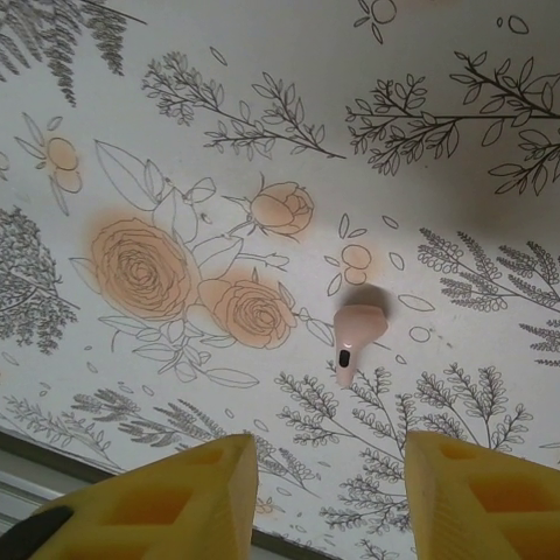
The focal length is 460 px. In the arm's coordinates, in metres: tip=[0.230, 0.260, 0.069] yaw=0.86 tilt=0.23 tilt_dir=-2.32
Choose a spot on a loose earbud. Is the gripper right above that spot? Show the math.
Loose earbud: pixel (357, 329)
Where the gripper would land: (364, 335)
Gap right in the image ~ -0.002 m
Gap up in the image ~ 0.002 m
Image right, in the arm's axes = (cos(yaw), sin(yaw)) = (cos(0.86), sin(0.86)) = (0.652, 0.758)
Image up, in the arm's axes = (-sin(yaw), cos(yaw)) = (-0.758, 0.652)
Move = gap right * image right + gap up * image up = -0.002 * (0.652, 0.758) + 0.002 * (-0.758, 0.652) = (-0.003, 0.000) m
Goal = tip + move = (0.230, 0.260) + (-0.003, 0.000) = (0.227, 0.260) m
Length of the move = sqrt((-0.003)**2 + 0.000**2) = 0.003 m
Lined up (within 0.02 m)? 0.003 < 0.02, so yes
